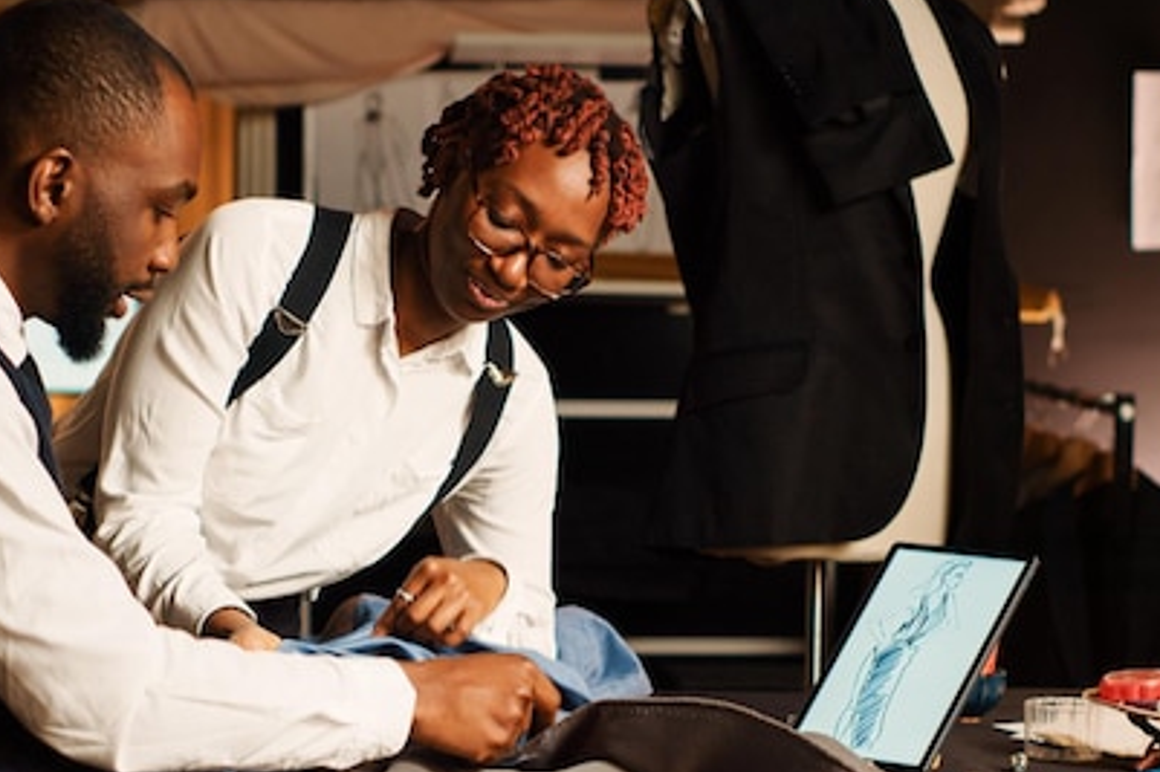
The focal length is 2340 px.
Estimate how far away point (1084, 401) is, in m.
4.180
